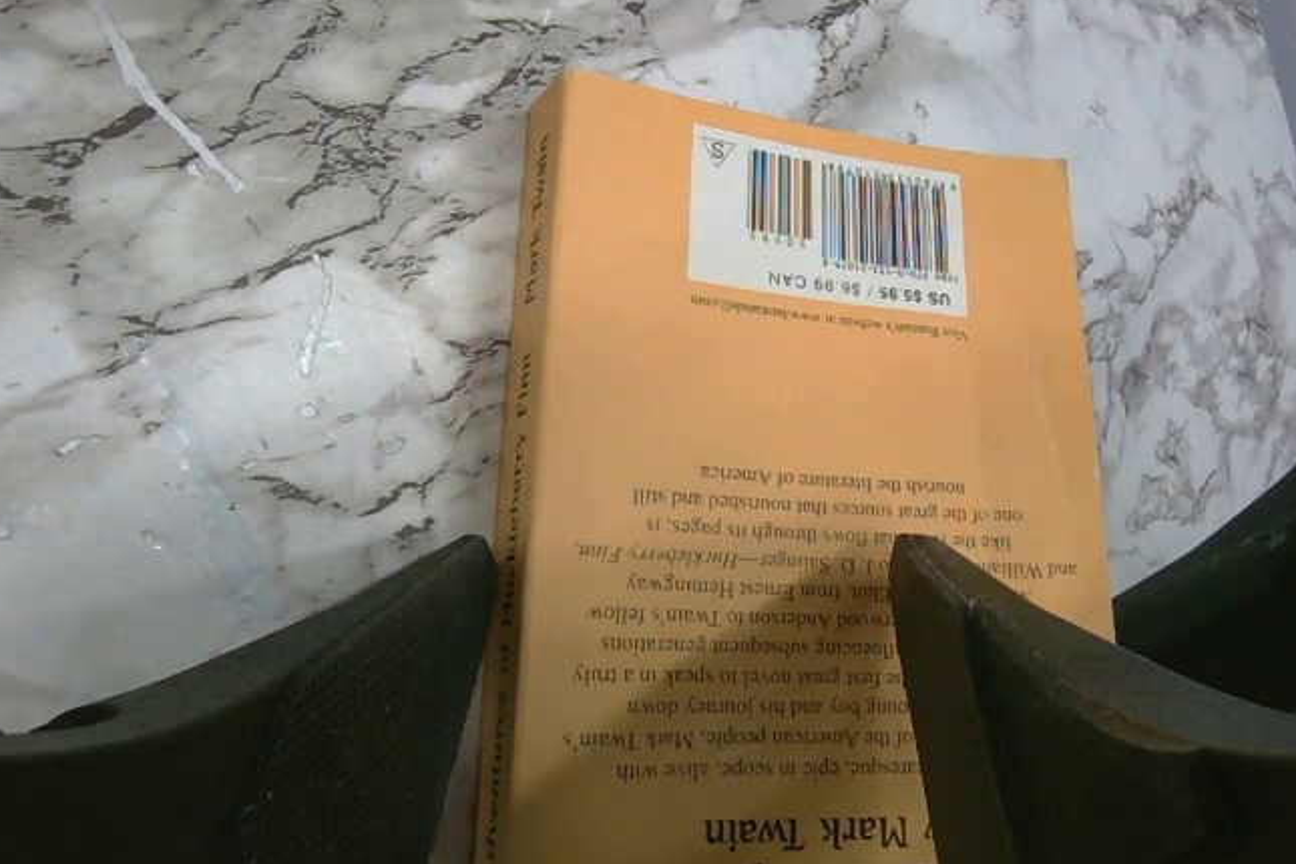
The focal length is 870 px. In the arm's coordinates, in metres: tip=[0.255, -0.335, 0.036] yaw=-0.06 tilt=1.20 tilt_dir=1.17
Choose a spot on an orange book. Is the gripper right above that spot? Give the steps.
Orange book: pixel (802, 378)
Going straight down, the gripper lands at: (689, 553)
Error right in the picture ≈ 0.020 m
Error up in the picture ≈ 0.032 m
Picture right, in the arm's axes = (cos(yaw), sin(yaw)) = (cos(-0.06), sin(-0.06)) = (0.998, -0.060)
Picture up, in the arm's axes = (-sin(yaw), cos(yaw)) = (0.060, 0.998)
Move = error right × picture right + error up × picture up = 0.020 × (0.998, -0.060) + 0.032 × (0.060, 0.998) = (0.022, 0.031) m
Target = tip + move = (0.255, -0.335) + (0.022, 0.031) = (0.277, -0.304) m
Length of the move = √(0.022² + 0.031²) = 0.038 m
Lined up (within 0.02 m)? 0.038 ≥ 0.02, so no
